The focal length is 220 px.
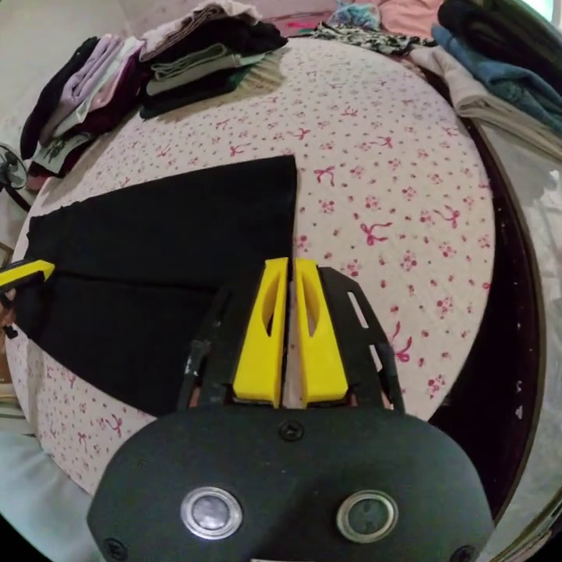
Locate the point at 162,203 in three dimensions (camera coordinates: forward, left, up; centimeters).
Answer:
(25.4, 16.0, 10.0)

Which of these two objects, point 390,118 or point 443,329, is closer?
point 443,329

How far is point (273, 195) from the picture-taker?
0.736ft

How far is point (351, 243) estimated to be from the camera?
19.6 cm

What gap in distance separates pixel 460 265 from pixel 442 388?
0.381 ft

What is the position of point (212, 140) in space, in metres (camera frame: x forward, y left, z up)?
(0.290, 0.111, 0.220)

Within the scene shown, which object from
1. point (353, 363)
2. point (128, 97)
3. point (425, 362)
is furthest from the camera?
point (128, 97)

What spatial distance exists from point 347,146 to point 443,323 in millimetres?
231

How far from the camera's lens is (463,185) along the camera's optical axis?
0.621ft

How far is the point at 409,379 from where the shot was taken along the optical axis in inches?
5.96

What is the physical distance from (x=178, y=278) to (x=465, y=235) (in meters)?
0.306

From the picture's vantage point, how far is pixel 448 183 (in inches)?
7.63

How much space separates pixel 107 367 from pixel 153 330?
0.088 m

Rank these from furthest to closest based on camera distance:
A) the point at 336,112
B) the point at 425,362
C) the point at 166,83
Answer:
the point at 166,83 > the point at 336,112 > the point at 425,362

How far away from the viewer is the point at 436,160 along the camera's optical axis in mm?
206

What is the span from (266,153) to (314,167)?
0.071 metres

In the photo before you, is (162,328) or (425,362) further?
(162,328)

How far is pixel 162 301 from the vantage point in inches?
8.25

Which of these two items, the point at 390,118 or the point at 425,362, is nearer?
the point at 425,362

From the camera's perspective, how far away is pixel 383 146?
22.6 cm

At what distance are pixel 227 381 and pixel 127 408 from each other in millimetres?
226

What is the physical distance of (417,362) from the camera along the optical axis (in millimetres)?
154

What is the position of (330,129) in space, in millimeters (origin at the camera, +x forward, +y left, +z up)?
(251, -69, 208)
